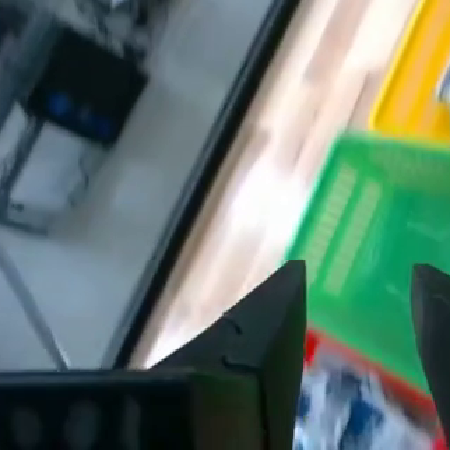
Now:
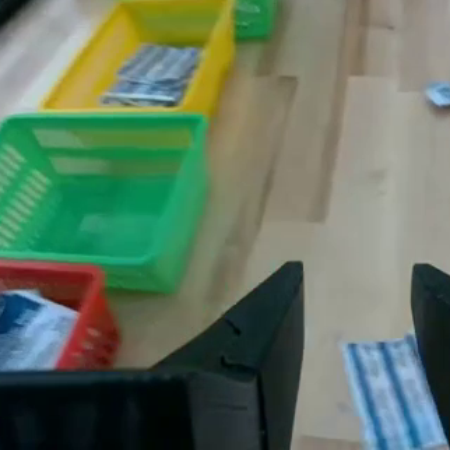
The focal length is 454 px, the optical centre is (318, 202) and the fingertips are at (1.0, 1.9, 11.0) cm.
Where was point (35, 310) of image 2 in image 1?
[379, 425]
